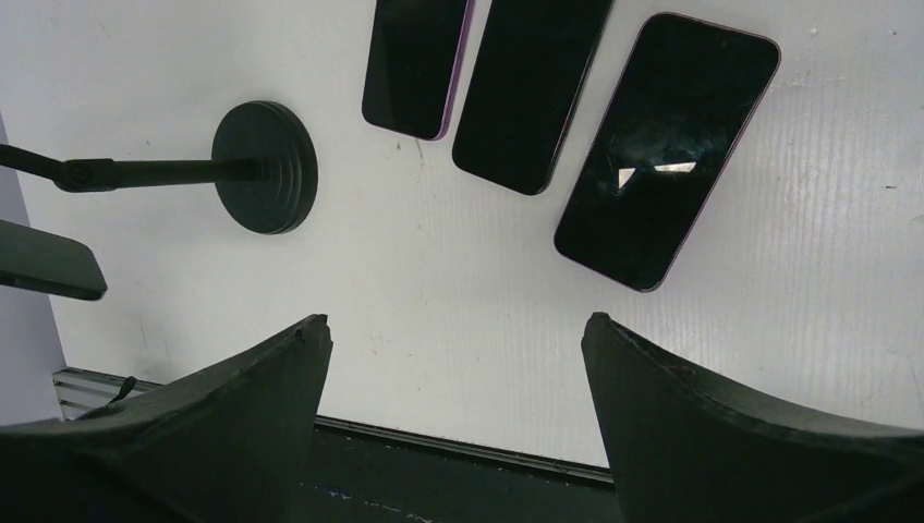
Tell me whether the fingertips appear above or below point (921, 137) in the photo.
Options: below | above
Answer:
below
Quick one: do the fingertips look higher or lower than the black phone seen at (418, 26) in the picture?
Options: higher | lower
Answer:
lower
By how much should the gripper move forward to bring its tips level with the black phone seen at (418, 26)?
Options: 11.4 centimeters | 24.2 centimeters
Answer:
24.2 centimeters
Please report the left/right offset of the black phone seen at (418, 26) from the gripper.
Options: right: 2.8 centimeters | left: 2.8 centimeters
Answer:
left: 2.8 centimeters
